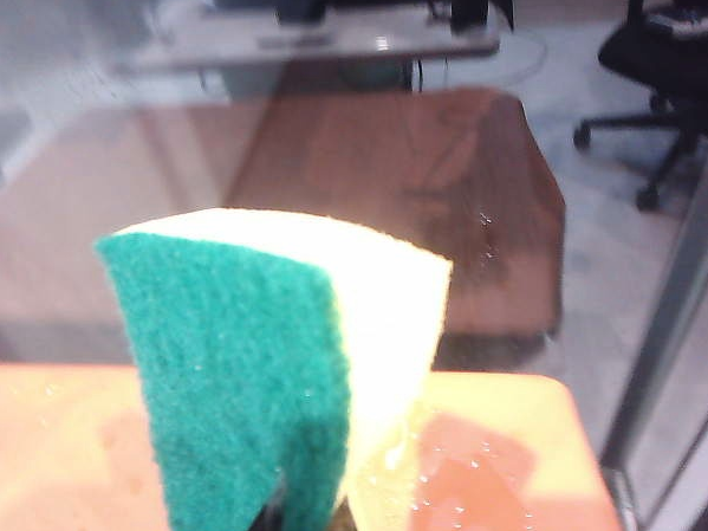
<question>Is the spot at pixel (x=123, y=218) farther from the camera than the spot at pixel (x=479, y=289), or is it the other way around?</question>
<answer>The spot at pixel (x=123, y=218).</answer>
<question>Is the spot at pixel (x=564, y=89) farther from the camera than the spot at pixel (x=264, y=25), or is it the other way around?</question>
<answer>The spot at pixel (x=564, y=89).</answer>
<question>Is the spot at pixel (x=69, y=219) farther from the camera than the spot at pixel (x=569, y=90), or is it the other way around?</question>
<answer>The spot at pixel (x=569, y=90).</answer>
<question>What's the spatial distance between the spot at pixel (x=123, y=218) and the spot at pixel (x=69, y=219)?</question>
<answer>7.4 cm.</answer>
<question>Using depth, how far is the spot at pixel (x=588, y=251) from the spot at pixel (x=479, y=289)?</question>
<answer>114.1 cm.</answer>
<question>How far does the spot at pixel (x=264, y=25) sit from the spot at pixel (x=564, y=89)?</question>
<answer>163.1 cm.</answer>
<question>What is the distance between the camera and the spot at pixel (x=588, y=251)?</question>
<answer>153.3 cm.</answer>
